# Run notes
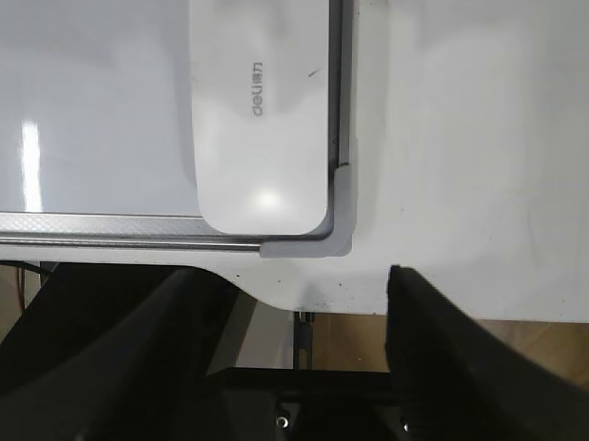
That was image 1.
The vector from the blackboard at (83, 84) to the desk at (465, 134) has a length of 199 mm.
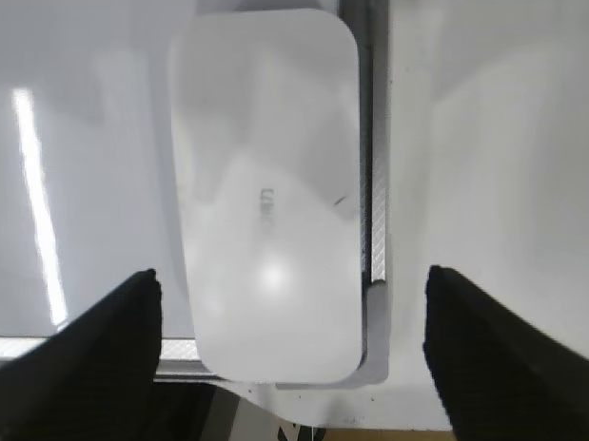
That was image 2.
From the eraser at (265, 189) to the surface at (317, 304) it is 45 mm.
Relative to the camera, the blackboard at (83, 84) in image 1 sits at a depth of 240 mm.
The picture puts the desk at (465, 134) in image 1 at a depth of 242 mm.
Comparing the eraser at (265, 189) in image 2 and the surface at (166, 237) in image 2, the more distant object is the surface at (166, 237) in image 2.
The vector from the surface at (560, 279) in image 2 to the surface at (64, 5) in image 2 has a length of 230 mm.
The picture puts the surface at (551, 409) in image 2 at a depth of 68 mm.
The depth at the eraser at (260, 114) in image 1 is 203 mm.
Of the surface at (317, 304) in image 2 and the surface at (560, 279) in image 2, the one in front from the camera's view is the surface at (317, 304) in image 2.
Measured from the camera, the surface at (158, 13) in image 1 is 232 mm away.
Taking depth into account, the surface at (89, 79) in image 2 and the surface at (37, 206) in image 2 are 58 mm apart.
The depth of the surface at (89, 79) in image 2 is 183 mm.
